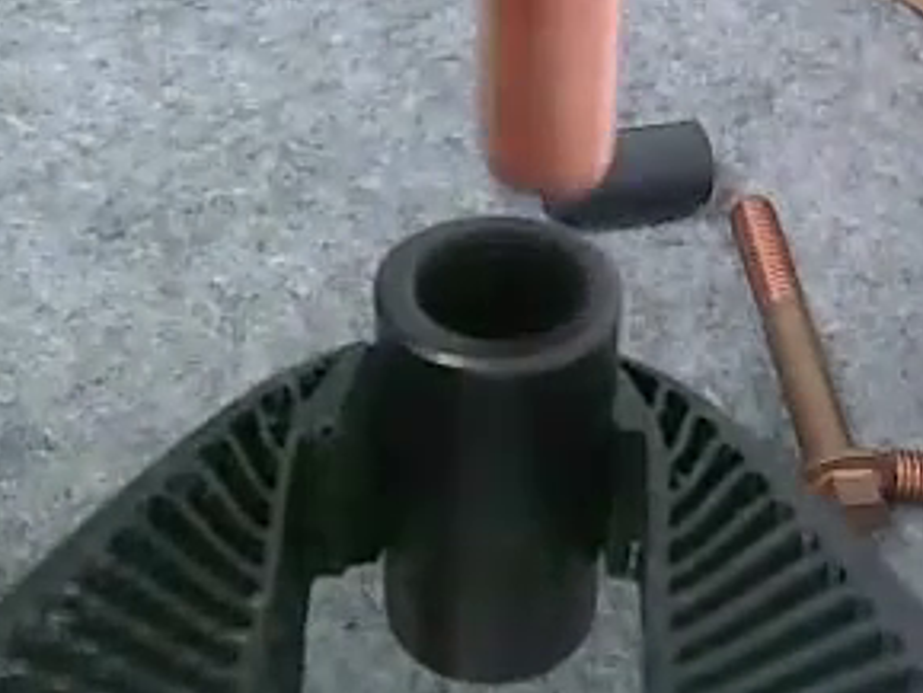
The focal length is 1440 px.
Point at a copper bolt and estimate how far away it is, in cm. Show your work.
Position in the image: (800, 362)
Edge pixels: (732, 212), (871, 528)
Size in the image = √((871 − 732)² + (528 − 212)²) = 345 px
Real size ≈ 7.1 cm
Depth = focal length × real size / size in the image = 1440 × 7.1 / 345 = 29.6 cm
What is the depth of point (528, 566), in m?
0.124
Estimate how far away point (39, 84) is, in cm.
30.9
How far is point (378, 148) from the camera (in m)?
0.309
